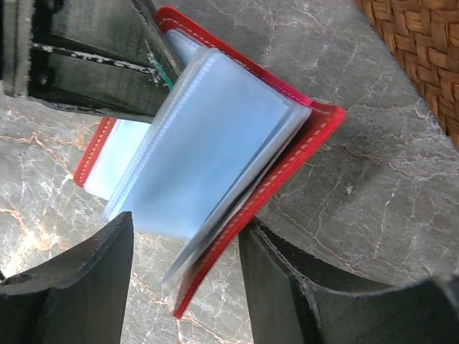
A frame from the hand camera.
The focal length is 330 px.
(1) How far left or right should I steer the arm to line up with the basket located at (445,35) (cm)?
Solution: 9.3 cm to the right
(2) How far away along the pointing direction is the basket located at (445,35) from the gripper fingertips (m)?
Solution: 0.032 m
